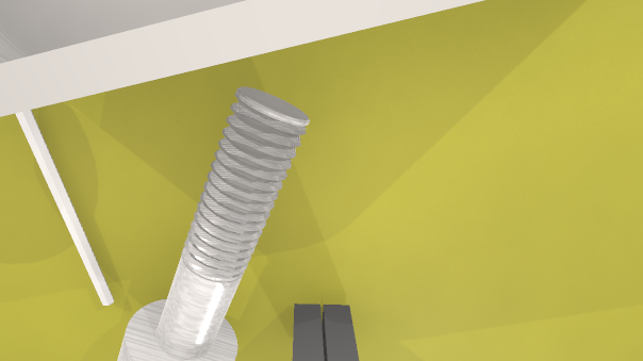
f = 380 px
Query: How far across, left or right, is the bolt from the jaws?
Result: left: 33 millimeters
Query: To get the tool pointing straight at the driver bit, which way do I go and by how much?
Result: left: 85 millimeters and up: 54 millimeters
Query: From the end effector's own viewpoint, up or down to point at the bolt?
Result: up
